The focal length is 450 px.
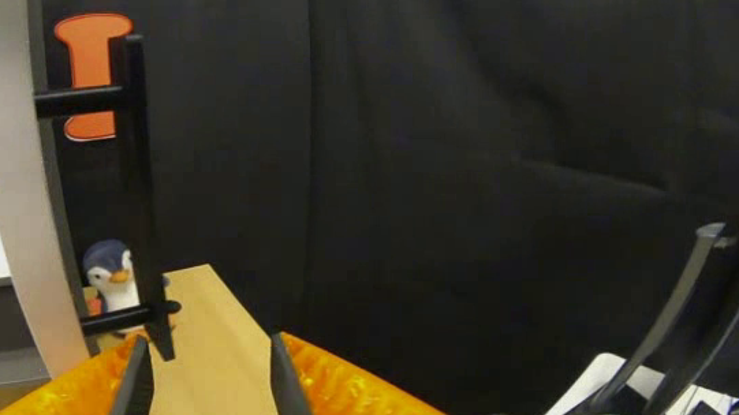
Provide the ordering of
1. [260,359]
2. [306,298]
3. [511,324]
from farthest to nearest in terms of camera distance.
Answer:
[306,298], [511,324], [260,359]

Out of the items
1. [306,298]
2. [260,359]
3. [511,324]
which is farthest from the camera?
[306,298]

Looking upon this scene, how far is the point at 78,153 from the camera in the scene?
2.539ft

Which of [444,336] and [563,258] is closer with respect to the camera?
[563,258]

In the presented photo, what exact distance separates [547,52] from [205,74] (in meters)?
0.711

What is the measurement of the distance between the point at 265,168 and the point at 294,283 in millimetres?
420

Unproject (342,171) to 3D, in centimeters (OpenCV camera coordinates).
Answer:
(-6.8, -10.3, 112.5)

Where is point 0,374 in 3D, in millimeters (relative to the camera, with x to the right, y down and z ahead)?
(-434, 274, 393)

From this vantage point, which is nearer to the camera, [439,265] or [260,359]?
[260,359]

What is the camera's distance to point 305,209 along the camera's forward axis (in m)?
1.202

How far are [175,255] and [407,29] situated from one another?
2.650 feet

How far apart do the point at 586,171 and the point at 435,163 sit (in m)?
0.334

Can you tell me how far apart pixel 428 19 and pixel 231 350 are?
803mm

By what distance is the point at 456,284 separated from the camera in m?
0.985

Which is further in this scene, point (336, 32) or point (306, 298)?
point (306, 298)

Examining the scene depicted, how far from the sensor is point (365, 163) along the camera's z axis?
107.7 cm

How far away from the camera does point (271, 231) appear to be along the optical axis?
1152 mm

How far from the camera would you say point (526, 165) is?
81.3cm

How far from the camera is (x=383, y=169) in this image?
1.040 m

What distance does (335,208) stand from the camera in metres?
1.165

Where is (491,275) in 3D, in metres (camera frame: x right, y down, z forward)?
(0.265, 0.163, 0.921)

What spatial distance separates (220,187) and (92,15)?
1.774ft

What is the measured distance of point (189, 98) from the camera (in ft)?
2.907
